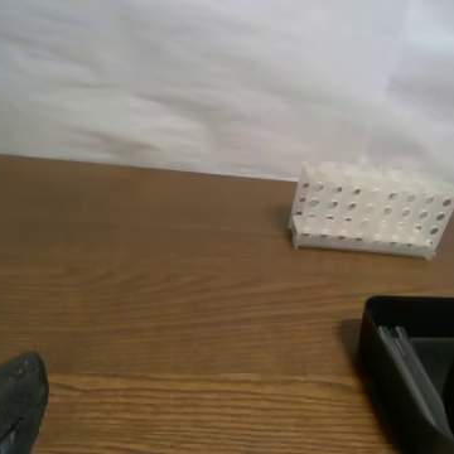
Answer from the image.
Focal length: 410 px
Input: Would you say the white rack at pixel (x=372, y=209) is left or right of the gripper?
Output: right
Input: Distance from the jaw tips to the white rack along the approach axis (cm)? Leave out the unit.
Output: 38.6
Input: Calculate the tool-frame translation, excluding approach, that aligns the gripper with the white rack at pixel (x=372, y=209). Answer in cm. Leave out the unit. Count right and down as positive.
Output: (13.1, 12.6)
